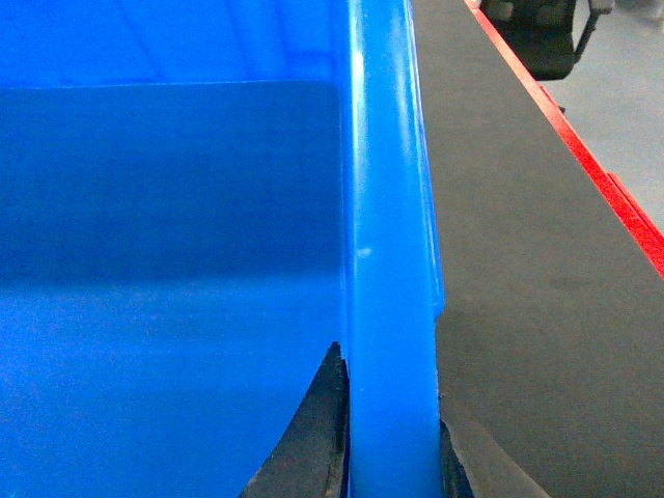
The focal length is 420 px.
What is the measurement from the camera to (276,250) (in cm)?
24.7

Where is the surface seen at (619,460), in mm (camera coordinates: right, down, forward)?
(212, 154, 313)

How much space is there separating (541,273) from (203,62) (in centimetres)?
36.6

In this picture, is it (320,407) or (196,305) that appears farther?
(196,305)

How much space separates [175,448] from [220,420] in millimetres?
25

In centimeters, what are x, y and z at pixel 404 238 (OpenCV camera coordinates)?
(1.3, -0.4, 8.1)

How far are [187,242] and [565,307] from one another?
0.35 m

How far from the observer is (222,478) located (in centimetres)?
20.0

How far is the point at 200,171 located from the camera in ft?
0.88

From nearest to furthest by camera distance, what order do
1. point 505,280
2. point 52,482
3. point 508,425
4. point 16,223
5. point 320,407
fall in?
point 320,407 → point 52,482 → point 16,223 → point 508,425 → point 505,280

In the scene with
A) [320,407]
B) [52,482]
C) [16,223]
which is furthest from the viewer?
[16,223]

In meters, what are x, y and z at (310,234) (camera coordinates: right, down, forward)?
(-0.017, -0.014, 0.251)

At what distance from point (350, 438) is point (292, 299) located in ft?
0.54

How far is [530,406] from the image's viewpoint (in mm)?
338

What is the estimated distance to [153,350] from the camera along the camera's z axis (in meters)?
0.23

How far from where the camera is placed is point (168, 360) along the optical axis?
0.737 feet

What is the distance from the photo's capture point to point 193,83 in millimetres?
277

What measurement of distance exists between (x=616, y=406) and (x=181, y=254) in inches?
14.04

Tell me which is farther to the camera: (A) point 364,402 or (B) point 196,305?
(B) point 196,305

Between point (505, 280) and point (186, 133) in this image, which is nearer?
point (186, 133)

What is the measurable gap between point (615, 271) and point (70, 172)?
19.62 inches

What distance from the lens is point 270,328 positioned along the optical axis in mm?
228

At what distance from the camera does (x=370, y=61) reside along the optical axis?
0.10m
